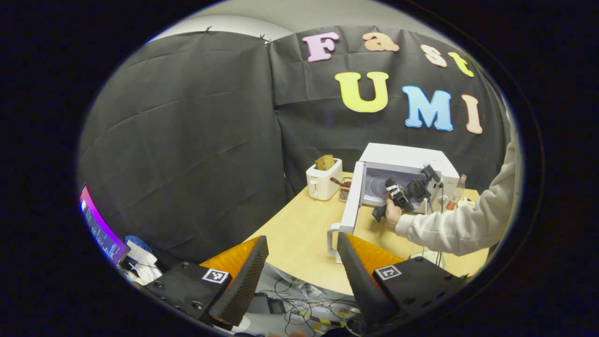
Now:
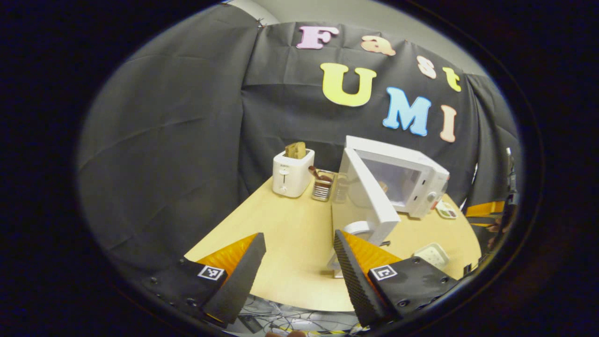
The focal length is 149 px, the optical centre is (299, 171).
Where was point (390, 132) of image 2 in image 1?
[415, 132]
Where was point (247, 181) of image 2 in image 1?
[294, 186]
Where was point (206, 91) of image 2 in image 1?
[243, 120]
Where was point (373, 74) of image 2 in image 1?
[385, 75]
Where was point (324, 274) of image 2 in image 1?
[330, 259]
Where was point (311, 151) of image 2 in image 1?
[339, 161]
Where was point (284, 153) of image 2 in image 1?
[315, 166]
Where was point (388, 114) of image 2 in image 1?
[409, 114]
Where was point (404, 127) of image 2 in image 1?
[428, 124]
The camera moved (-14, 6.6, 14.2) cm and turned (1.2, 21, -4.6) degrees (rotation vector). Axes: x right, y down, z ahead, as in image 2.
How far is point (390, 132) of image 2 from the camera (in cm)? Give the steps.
Same point in image 1: (415, 132)
Lens distortion: too large to triangulate
Estimated depth ≈ 82.7 cm
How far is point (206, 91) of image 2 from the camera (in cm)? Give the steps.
Same point in image 1: (243, 120)
Lens distortion: too large to triangulate
Estimated depth ≈ 55.5 cm
